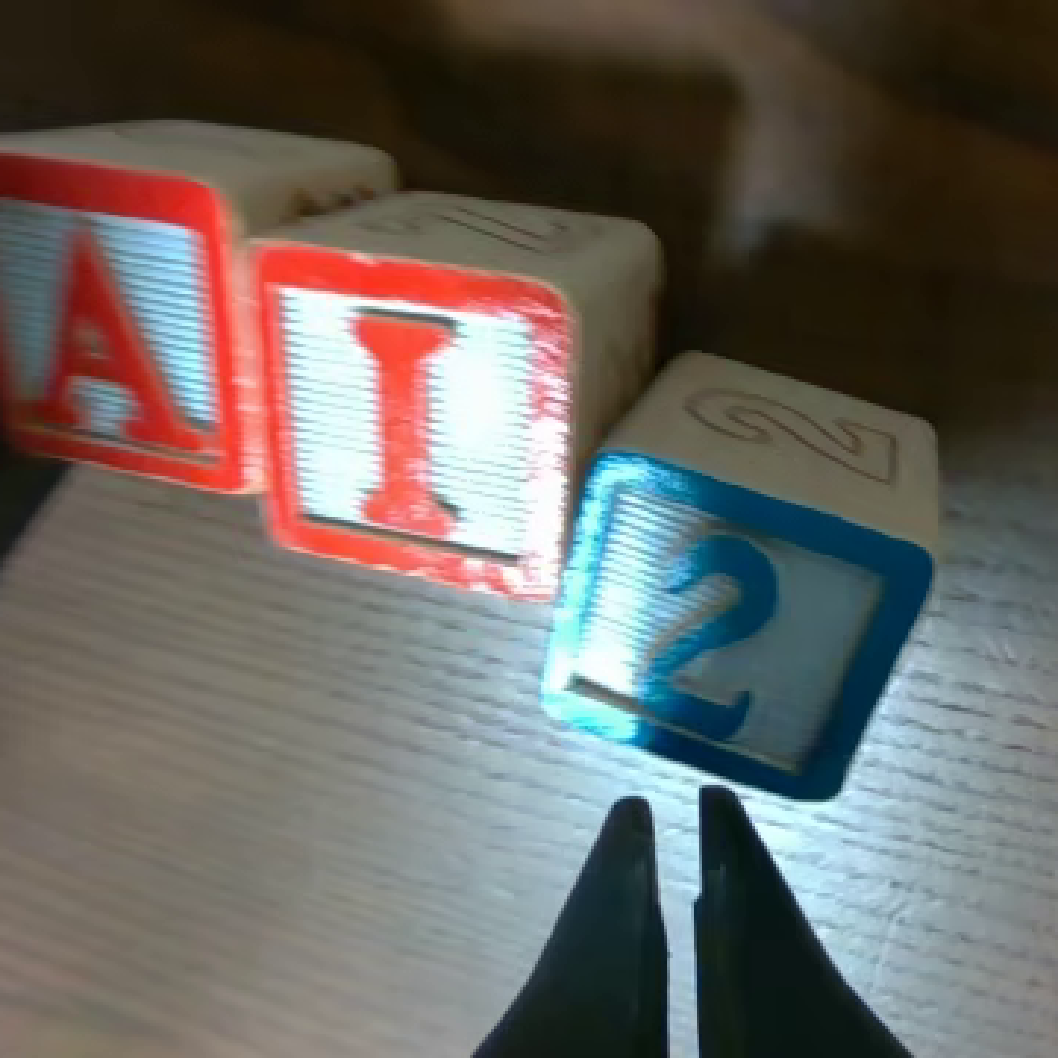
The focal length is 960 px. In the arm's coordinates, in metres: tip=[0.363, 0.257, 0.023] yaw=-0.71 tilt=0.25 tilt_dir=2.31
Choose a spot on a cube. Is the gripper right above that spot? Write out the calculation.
Cube: at (456, 307)
Where the gripper would land: (709, 699)
Offset right in the picture ≈ -0.016 m
Offset up in the picture ≈ 0.055 m
Picture right, in the arm's axes = (cos(yaw), sin(yaw)) = (cos(-0.71), sin(-0.71)) = (0.758, -0.652)
Picture up, in the arm's axes = (-sin(yaw), cos(yaw)) = (0.652, 0.758)
Move = offset right × picture right + offset up × picture up = -0.016 × (0.758, -0.652) + 0.055 × (0.652, 0.758) = (0.024, 0.052) m
New position = tip + move = (0.363, 0.257) + (0.024, 0.052) = (0.387, 0.309) m
Length of the move = √(0.024² + 0.052²) = 0.057 m
Lined up (within 0.02 m)? 0.057 ≥ 0.02, so no
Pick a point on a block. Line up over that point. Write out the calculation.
Block: at (750, 568)
Where the gripper would land: (709, 699)
Offset right in the picture ≈ 0.009 m
Offset up in the picture ≈ 0.034 m
Picture right, in the arm's axes = (cos(yaw), sin(yaw)) = (cos(-0.71), sin(-0.71)) = (0.758, -0.652)
Picture up, in the arm's axes = (-sin(yaw), cos(yaw)) = (0.652, 0.758)
Move = offset right × picture right + offset up × picture up = 0.009 × (0.758, -0.652) + 0.034 × (0.652, 0.758) = (0.029, 0.020) m
New position = tip + move = (0.363, 0.257) + (0.029, 0.020) = (0.392, 0.277) m
Length of the move = √(0.029² + 0.020²) = 0.035 m
Lined up before the move (within 0.02 m)? 0.035 ≥ 0.02, so no
